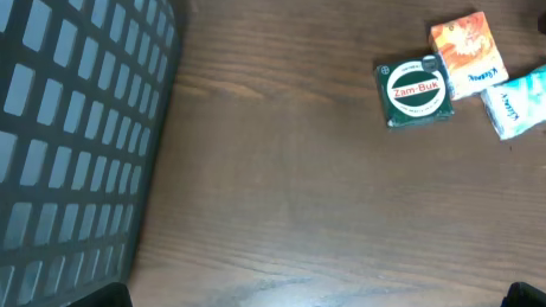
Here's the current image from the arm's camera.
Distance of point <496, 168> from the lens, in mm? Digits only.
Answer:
359
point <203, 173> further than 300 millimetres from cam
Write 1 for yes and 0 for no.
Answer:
1
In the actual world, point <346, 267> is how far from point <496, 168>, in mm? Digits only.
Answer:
179
